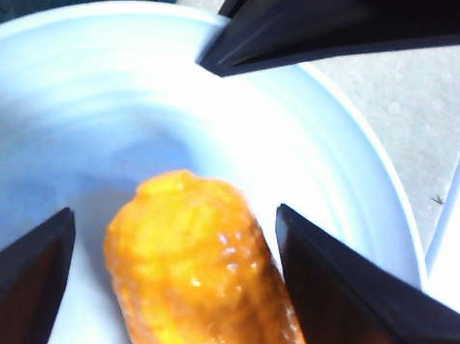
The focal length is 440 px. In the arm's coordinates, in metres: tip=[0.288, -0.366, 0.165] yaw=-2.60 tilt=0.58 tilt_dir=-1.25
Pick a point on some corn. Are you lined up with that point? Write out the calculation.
Corn: at (194, 276)
Spot straight below the gripper: (180, 217)
Offset right in the image ≈ 0.001 m
Offset up in the image ≈ -0.014 m
Image right, in the arm's axes = (cos(yaw), sin(yaw)) = (cos(-2.60), sin(-2.60)) = (-0.857, -0.516)
Image up, in the arm's axes = (-sin(yaw), cos(yaw)) = (0.516, -0.857)
Move = offset right * image right + offset up * image up = 0.001 * (-0.857, -0.516) + (-0.014) * (0.516, -0.857) = (-0.008, 0.011) m
New position = tip + move = (0.288, -0.366) + (-0.008, 0.011) = (0.280, -0.355) m
Length of the move = sqrt((-0.008)^2 + 0.011^2) = 0.014 m
Lined up (within 0.02 m)? 0.014 < 0.02, so yes
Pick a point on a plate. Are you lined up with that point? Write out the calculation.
Plate: at (6, 160)
Spot straight below the gripper: (180, 217)
Offset right in the image ≈ -0.055 m
Offset up in the image ≈ 0.019 m
Image right, in the arm's axes = (cos(yaw), sin(yaw)) = (cos(-2.60), sin(-2.60)) = (-0.857, -0.516)
Image up, in the arm's axes = (-sin(yaw), cos(yaw)) = (0.516, -0.857)
Move = offset right * image right + offset up * image up = -0.055 * (-0.857, -0.516) + 0.019 * (0.516, -0.857) = (0.057, 0.012) m
New position = tip + move = (0.288, -0.366) + (0.057, 0.012) = (0.345, -0.354) m
Length of the move = sqrt(0.057^2 + 0.012^2) = 0.058 m
Lined up (within 0.02 m)? 0.058 >= 0.02, so no
